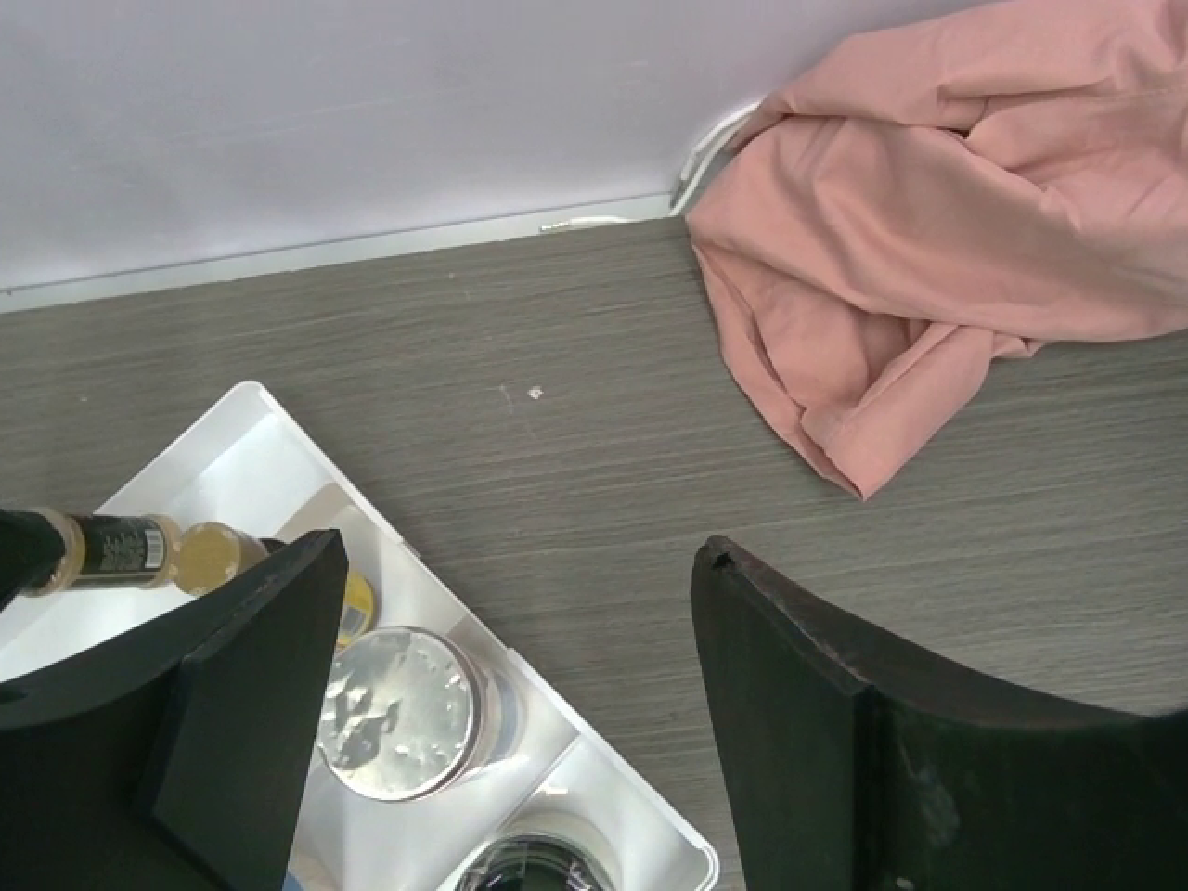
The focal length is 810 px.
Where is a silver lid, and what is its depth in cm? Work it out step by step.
Location: (401, 697)
Endpoints: (383, 798), (417, 629)
Span in the image = sqrt((417 - 383)^2 + (798 - 629)^2) = 172 px
Physical span ≈ 5.5 cm
Distance from the camera = focal length * physical span / span in the image = 810 * 5.5 / 172 = 25.9 cm
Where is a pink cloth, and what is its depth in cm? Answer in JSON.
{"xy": [1025, 177], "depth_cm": 34.4}
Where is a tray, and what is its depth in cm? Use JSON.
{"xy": [244, 474], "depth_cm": 46.7}
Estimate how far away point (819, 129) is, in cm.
39.8
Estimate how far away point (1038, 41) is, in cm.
32.0
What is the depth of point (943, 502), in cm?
42.1
